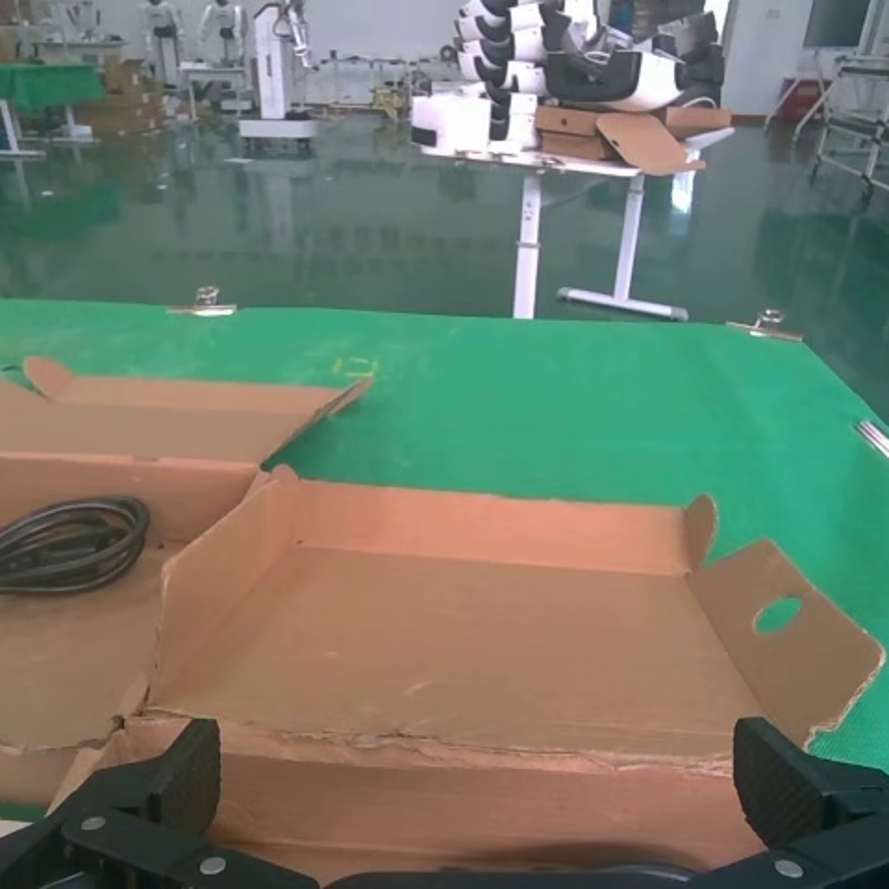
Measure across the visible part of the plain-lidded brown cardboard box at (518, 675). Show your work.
Physical size ≈ 25.1 cm
Endpoints: (157, 651), (854, 698)
Apparent size = √((854 − 157)² + (698 − 651)²) = 699 px
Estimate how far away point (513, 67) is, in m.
1.551
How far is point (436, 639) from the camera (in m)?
0.328
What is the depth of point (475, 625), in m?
0.342
